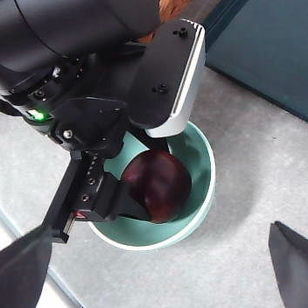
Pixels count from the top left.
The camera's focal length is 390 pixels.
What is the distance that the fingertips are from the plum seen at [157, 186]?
6.7 in.

